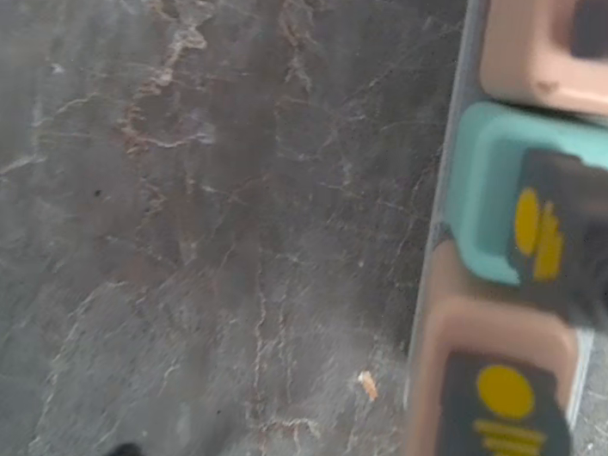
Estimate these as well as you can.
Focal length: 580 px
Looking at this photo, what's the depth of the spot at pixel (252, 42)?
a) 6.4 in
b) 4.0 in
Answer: a)
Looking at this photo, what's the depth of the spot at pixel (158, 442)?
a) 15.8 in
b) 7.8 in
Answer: b)
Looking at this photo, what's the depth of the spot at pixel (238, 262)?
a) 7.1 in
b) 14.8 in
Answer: a)
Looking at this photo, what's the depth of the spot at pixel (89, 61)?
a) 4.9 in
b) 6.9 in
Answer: b)
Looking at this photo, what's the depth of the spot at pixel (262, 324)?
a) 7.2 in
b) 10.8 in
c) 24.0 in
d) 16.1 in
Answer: a)
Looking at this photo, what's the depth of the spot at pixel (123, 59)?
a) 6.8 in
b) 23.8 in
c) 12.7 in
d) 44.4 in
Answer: a)
